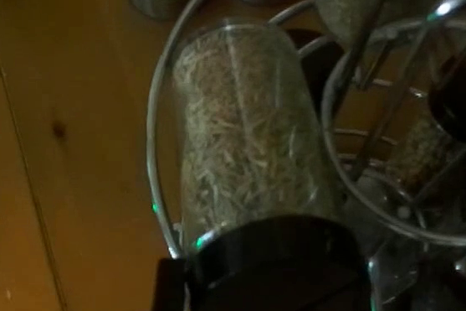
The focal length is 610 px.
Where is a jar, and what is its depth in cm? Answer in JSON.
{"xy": [268, 244], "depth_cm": 13.8}
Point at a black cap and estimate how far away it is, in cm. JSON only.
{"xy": [276, 277], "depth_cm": 13.8}
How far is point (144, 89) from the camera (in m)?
0.383
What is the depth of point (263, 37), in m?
0.179
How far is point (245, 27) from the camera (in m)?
0.181
